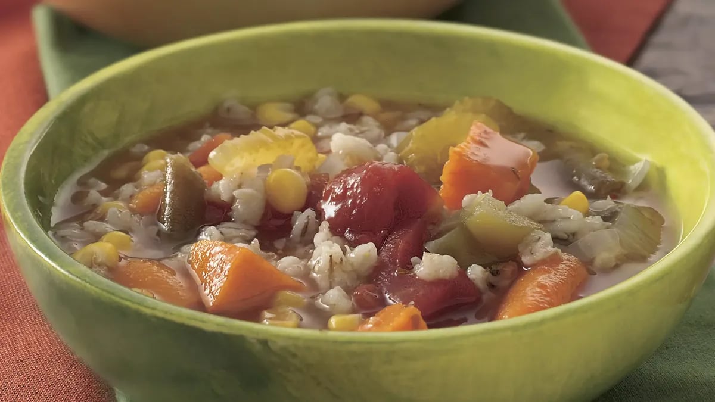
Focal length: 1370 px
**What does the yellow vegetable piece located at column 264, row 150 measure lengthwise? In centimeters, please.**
around 2.3 centimetres

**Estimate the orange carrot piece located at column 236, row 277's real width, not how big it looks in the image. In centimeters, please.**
around 1.3 centimetres

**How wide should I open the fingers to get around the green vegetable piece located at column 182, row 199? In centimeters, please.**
around 0.9 centimetres

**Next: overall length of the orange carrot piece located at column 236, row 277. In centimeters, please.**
around 2.2 centimetres

